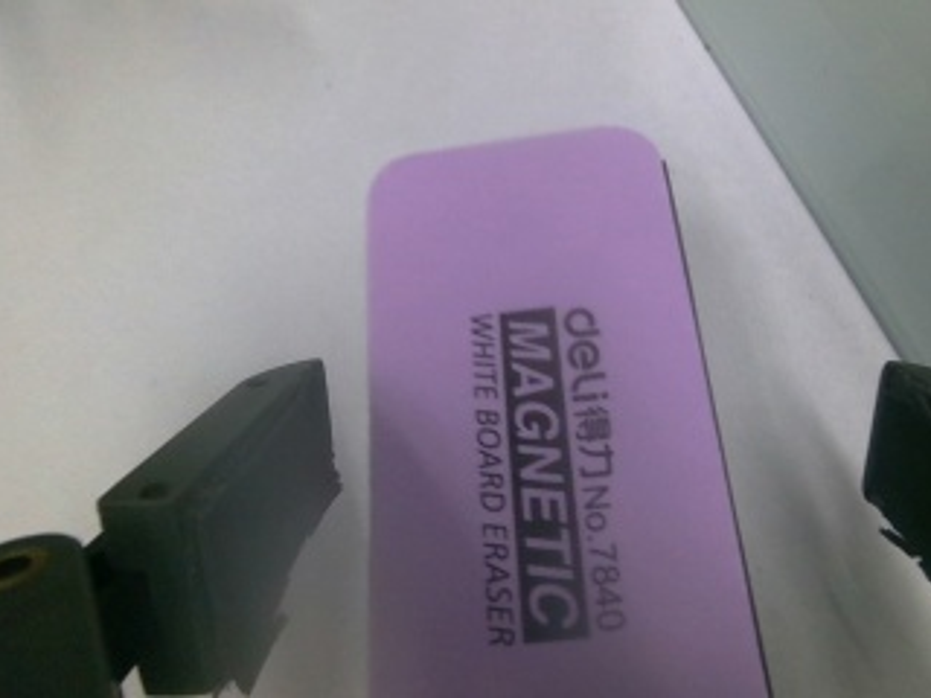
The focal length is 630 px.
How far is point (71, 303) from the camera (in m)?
0.139
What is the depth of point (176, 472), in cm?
6.4
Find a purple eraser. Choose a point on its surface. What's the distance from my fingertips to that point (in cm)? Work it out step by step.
Where the fingertips would meet: at (590, 385), depth ≈ 11.2 cm
Purple eraser: at (560, 577), depth ≈ 8.2 cm
Forward = object depth - fingertip depth = 8.2 - 11.2 = -3.0 cm
Right of the fingertips ≈ -0.6 cm
Down from the fingertips ≈ 2.3 cm
Total distance = sqrt(forward^2 + right^2 + down^2) = sqrt((-3.0)^2 + (-0.6)^2 + 2.3^2) = 3.8 cm
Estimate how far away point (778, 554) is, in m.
0.107
